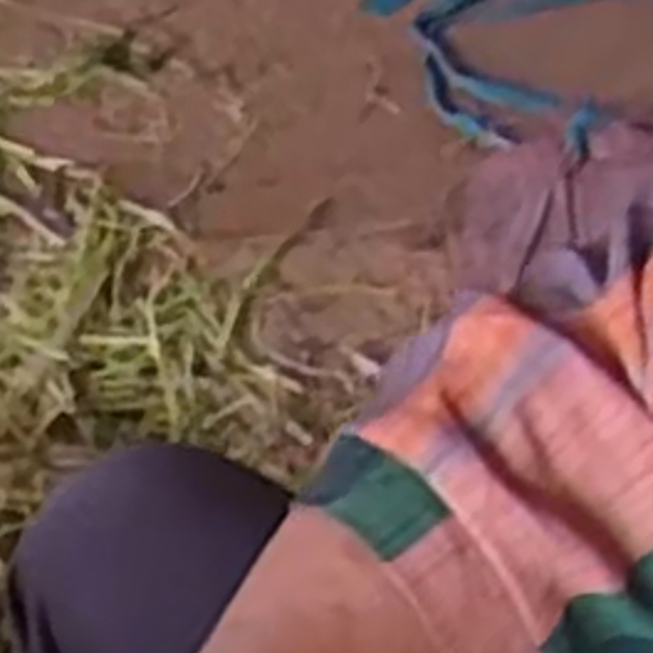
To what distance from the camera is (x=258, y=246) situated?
50.10 inches

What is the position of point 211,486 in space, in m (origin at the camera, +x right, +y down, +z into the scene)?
(-0.041, 0.058, 0.591)

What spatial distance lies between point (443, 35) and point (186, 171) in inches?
11.62

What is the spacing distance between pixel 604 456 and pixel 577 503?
1.3 cm

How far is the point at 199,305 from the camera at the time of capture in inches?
47.91

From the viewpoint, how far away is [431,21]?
5.006 feet

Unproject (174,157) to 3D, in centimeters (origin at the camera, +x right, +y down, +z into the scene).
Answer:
(-12.6, -14.1, 136.1)

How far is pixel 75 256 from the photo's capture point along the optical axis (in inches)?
49.65

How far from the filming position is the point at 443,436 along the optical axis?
1.248 feet

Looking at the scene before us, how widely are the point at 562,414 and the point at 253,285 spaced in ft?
2.795

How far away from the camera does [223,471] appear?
59.4 centimetres

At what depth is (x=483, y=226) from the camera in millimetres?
1305

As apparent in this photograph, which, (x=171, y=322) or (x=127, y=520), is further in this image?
(x=171, y=322)

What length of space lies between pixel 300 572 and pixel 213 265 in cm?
89.5

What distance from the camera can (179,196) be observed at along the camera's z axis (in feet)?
4.373

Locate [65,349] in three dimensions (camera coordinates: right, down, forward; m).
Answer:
(-0.184, 0.017, 1.152)

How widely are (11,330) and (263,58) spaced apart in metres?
0.412

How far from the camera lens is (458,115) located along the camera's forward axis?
4.642 ft

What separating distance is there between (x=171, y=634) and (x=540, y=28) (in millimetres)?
1053
